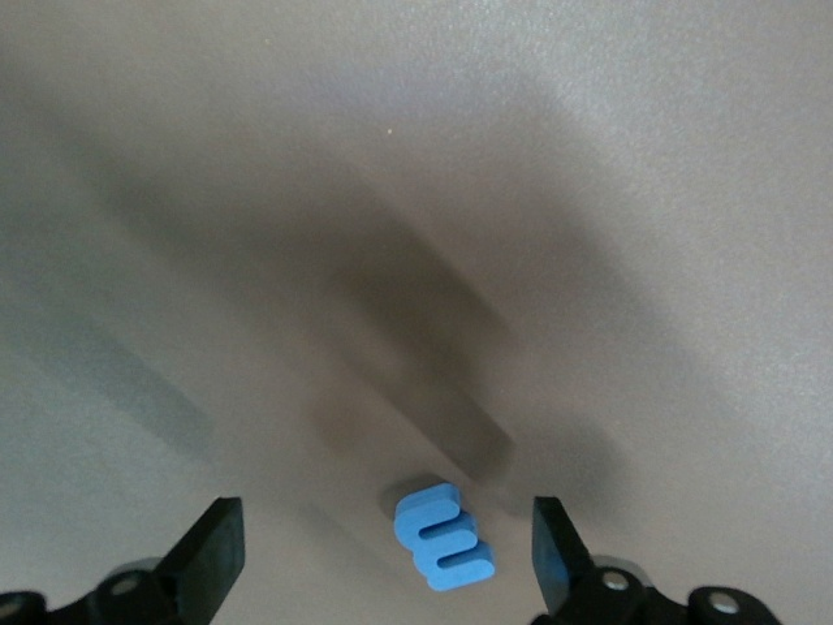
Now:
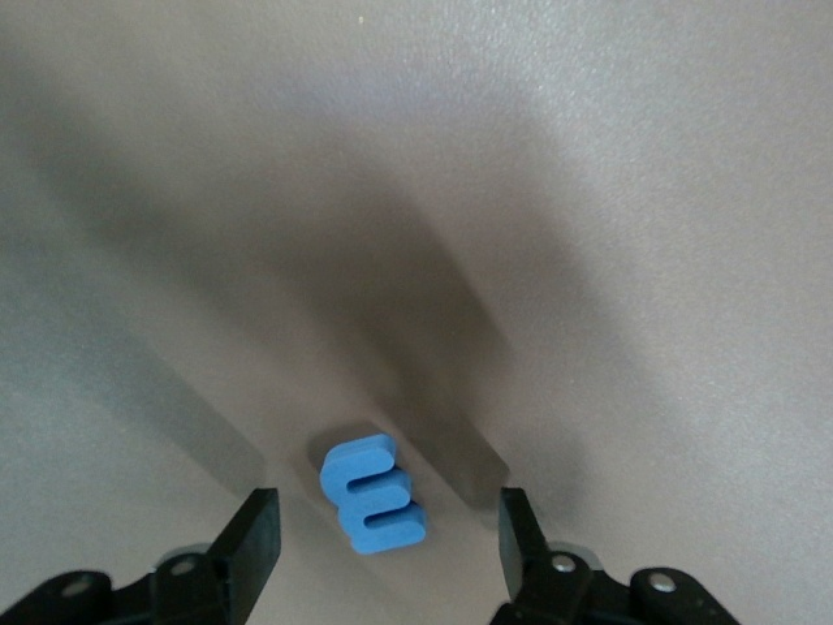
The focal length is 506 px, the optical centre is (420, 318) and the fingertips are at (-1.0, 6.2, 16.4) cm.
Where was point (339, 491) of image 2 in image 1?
[412, 538]
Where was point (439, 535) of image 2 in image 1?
[508, 569]
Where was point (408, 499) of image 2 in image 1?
[475, 540]
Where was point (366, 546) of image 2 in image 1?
[441, 584]
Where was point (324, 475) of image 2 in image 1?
[398, 525]
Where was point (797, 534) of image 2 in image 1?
out of view
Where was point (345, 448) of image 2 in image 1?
[414, 499]
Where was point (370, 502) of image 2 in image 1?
[441, 546]
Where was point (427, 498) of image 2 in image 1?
[491, 534]
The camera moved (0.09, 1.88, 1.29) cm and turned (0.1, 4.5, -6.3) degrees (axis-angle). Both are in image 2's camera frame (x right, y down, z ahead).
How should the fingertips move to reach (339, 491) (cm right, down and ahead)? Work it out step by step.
Match in image 1: (412, 538)
Lens distortion: small
Without the rotation = (412, 538) rotated by (-0.1, -4.5, 6.3) degrees = (348, 536)
Parallax in y = 536 - 491 = 45 px
Pixels from centre = 536 - 318 = 218 px
Depth = (focal length * move down - pixels from centre * move ahead) / parallax = (506 * 1.88 - 218 * 1.29) / 45 = (951.28 - 281.22) / 45 = 670.06 / 45 = 14.9 cm
Right of the camera = (x - centre x) * depth / focal length = (339 - 420) * 14.9 / 506 = -2.4 cm
Down from the camera = (y - centre y) * depth / focal length = (491 - 318) * 14.9 / 506 = 5.1 cm
Offset = (right, down, depth) - fingertips = (-2.4, 5.1, 14.9) - (-1.0, 6.2, 16.4) = (-1.4, -1.1, -1.5) cm
Would closing now pinch that exact spot? maybe
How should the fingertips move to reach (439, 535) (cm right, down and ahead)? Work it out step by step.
Match in image 1: (508, 569)
Lens distortion: small
Without the rotation = (508, 569) rotated by (-0.1, -4.5, 6.3) degrees = (440, 574)
Parallax in y = 574 - 535 = 39 px
Pixels from centre = 574 - 318 = 256 px
Depth = (focal length * move down - pixels from centre * move ahead) / parallax = (506 * 1.88 - 256 * 1.29) / 39 = (951.28 - 330.24) / 39 = 621.04 / 39 = 15.9 cm
Right of the camera = (x - centre x) * depth / focal length = (439 - 420) * 15.9 / 506 = 0.6 cm
Down from the camera = (y - centre y) * depth / focal length = (535 - 318) * 15.9 / 506 = 6.8 cm
Offset = (right, down, depth) - fingertips = (0.6, 6.8, 15.9) - (-1.0, 6.2, 16.4) = (1.6, 0.6, -0.5) cm
Would closing now pinch that exact spot? yes
